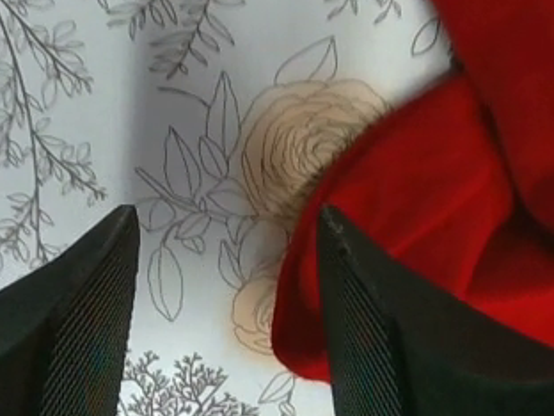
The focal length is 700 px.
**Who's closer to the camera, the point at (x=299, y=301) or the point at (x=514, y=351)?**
the point at (x=514, y=351)

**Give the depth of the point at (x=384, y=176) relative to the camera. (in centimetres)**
15.8 cm

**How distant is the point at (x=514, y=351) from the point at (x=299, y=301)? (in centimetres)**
9.1 cm

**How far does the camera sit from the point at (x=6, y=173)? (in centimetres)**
15.6 cm

